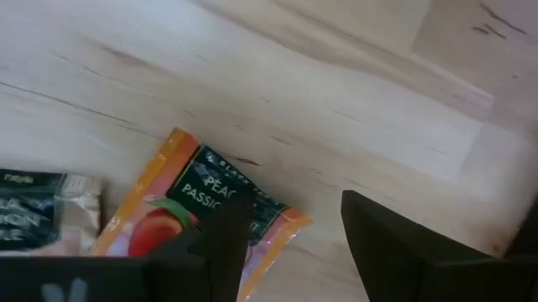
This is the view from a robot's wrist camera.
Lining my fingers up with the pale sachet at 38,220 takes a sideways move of 0.092 meters left.
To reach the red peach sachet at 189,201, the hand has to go left.
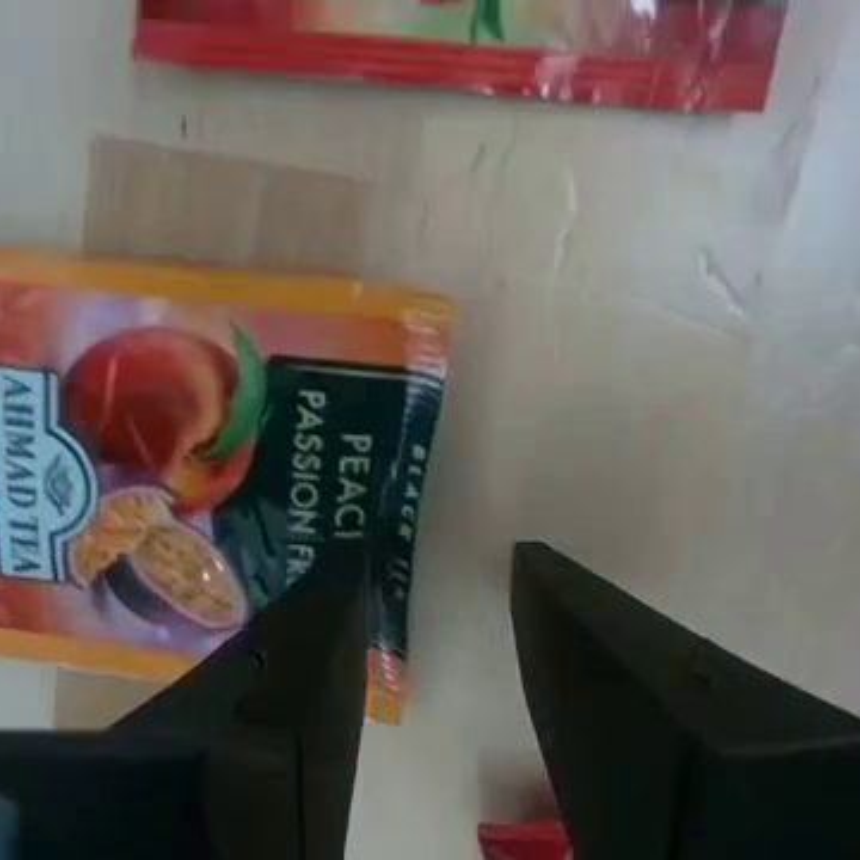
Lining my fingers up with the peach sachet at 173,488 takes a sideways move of 0.038 meters left.
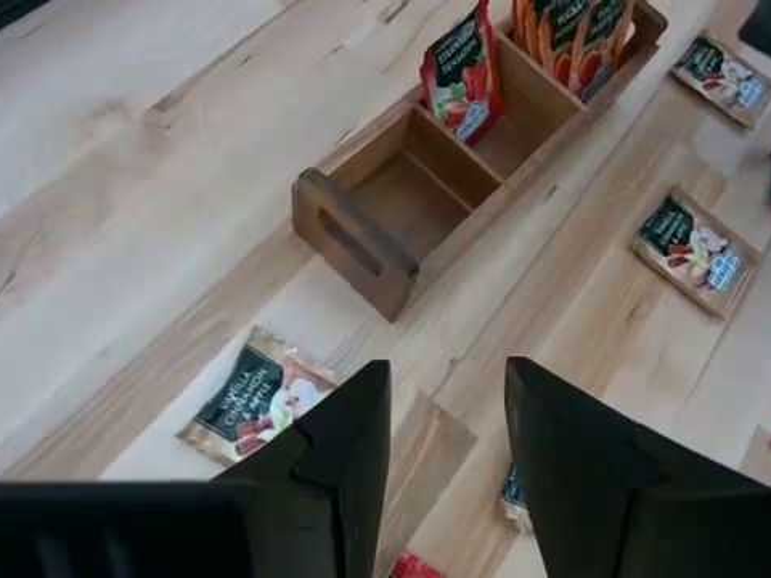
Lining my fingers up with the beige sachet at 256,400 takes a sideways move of 0.084 meters left.
